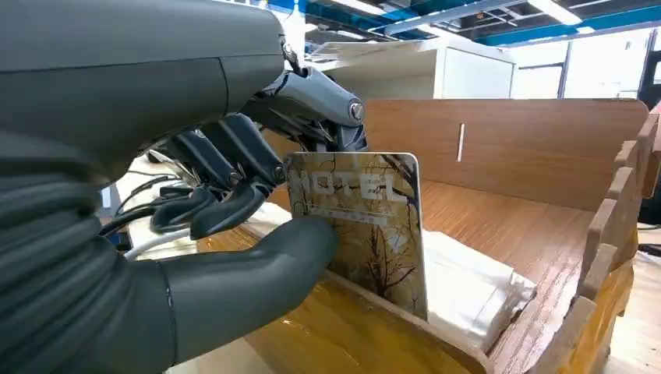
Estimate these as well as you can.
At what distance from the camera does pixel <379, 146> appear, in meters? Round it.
Looks like 0.31 m.
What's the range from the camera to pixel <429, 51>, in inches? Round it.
Its depth is about 20 in.
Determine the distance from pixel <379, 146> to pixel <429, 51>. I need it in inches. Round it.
About 11 in, straight-line.
